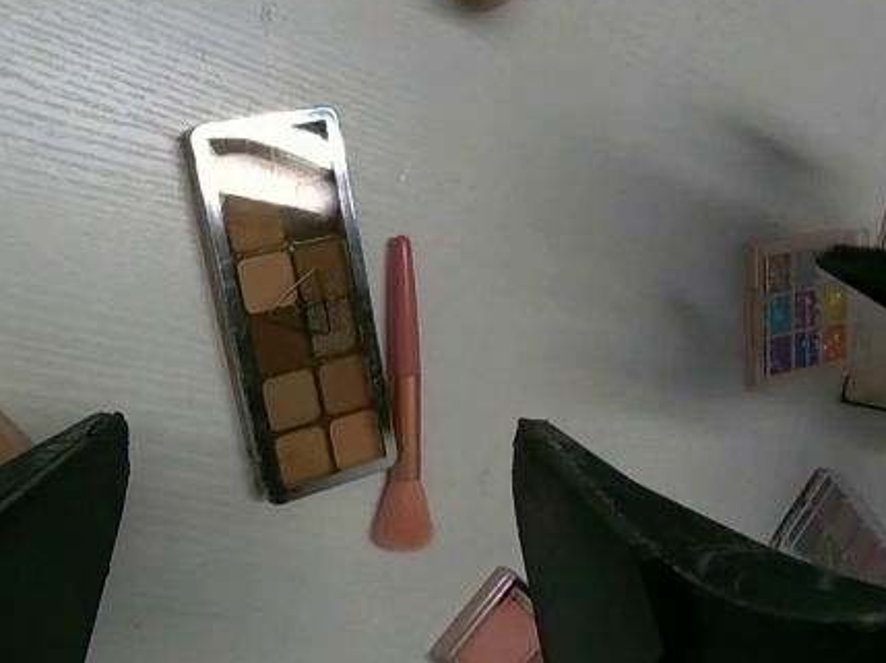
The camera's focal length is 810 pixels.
Suppose the picture is drawn on a screen starting at its top row. Which shows up first, the rose-gold palette at x=488, y=649 or the brown palette at x=294, y=302?
The brown palette
Which vertical line of a 3x3 composition grid lies closer to the brown palette at x=294, y=302: right or left?
Left
Which side of the brown palette at x=294, y=302, left or right as the camera sees it, would you poke so that it slides closer to the rose-gold palette at x=488, y=649?
Left
